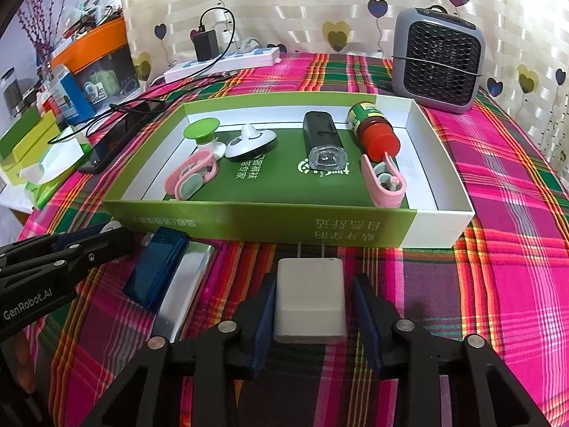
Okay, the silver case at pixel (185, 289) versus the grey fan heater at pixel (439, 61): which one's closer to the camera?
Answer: The nearer one is the silver case.
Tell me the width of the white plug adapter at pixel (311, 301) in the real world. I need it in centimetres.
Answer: Somewhere near 3.1 centimetres.
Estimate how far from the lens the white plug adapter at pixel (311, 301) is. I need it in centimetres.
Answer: It's 10.3 centimetres away.
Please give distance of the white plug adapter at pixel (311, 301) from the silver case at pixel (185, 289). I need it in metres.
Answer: The distance is about 0.071 metres.
